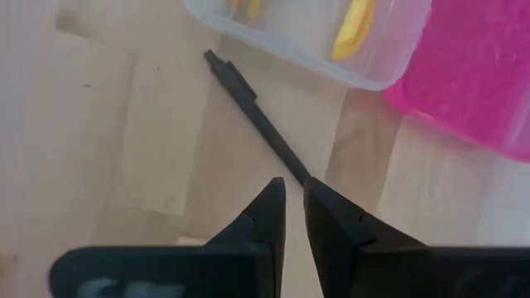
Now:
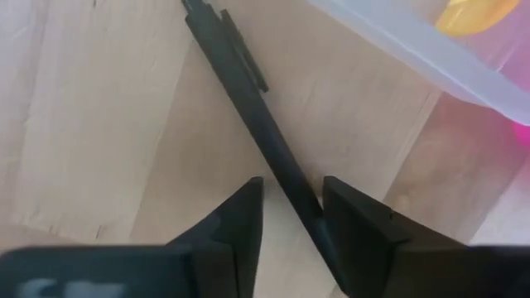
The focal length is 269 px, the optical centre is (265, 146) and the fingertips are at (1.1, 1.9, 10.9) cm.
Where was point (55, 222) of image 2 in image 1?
[136, 197]
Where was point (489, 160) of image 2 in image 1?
[382, 119]
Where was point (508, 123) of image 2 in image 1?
[384, 98]
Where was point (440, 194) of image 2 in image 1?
[361, 144]
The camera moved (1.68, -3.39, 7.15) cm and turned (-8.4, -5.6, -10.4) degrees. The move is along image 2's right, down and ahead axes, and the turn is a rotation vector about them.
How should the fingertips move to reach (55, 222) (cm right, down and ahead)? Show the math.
In image 1: (136, 197)
Lens distortion: small
Without the rotation = (136, 197) rotated by (8.4, 5.6, 10.4) degrees = (165, 135)
Disparity in x = 165 - 55 = 110 px
Pixels from centre = 165 - 265 = -100 px
Depth = (focal length * move right - pixels from centre * move ahead) / disparity = (269 * 1.68 - (-100) * 7.15) / 110 = (451.92 - (-715)) / 110 = 1166.92 / 110 = 10.6 cm
Right of the camera = (x - centre x) * depth / focal length = (55 - 265) * 10.6 / 269 = -8.3 cm
Down from the camera = (y - centre y) * depth / focal length = (222 - 146) * 10.6 / 269 = 3.0 cm
Offset = (right, down, depth) - fingertips = (-8.3, 3.0, 10.6) - (1.1, 1.9, 10.9) = (-9.4, 1.1, -0.3) cm
Between the fingers? no
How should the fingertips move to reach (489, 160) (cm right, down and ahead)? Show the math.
In image 1: (382, 119)
Lens distortion: small
Without the rotation = (382, 119) rotated by (8.4, 5.6, 10.4) degrees = (424, 102)
Disparity in x = 424 - 489 = -65 px
Pixels from centre = 424 - 265 = 159 px
Depth = (focal length * move right - pixels from centre * move ahead) / disparity = (269 * 1.68 - 159 * 7.15) / (-65) = (451.92 - 1136.85) / (-65) = -684.93 / (-65) = 10.5 cm
Right of the camera ≈ 8.9 cm
Down from the camera ≈ 0.5 cm
Offset = (right, down, depth) - fingertips = (8.9, 0.5, 10.5) - (1.1, 1.9, 10.9) = (7.8, -1.4, -0.4) cm
Between the fingers? no
